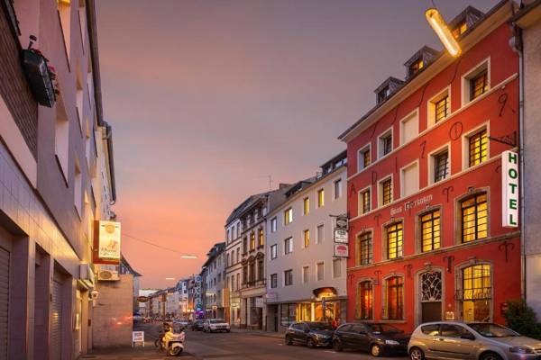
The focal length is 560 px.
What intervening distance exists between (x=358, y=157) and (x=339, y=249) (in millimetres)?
5811

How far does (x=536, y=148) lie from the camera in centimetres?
2005

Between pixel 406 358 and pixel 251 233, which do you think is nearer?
pixel 406 358

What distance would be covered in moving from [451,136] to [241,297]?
42563 mm

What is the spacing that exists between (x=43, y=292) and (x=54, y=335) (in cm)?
358

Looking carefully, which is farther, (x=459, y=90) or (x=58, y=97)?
(x=459, y=90)

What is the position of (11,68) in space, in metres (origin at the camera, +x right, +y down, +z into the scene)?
(-3.23, -1.39, 6.99)

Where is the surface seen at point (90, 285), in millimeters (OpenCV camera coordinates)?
(-7023, 4136, 21906)

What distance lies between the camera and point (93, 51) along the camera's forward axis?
69.1 feet

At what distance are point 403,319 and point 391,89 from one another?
12.8 meters

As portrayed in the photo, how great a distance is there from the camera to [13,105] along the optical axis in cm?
711

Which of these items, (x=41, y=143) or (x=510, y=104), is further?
(x=510, y=104)

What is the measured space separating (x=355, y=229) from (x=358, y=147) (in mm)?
5177

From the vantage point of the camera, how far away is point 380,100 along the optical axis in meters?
34.0

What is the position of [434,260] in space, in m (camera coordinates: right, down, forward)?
(7.53, 3.71, 25.83)

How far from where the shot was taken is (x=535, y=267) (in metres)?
19.6

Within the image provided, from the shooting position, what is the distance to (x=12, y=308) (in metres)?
7.88

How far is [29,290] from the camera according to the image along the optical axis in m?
8.33

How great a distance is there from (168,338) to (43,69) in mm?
18076

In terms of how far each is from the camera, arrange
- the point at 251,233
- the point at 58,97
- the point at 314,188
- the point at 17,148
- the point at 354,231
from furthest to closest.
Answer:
the point at 251,233, the point at 314,188, the point at 354,231, the point at 58,97, the point at 17,148

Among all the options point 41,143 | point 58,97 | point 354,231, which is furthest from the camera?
point 354,231

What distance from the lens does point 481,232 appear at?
903 inches

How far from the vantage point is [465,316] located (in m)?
23.3
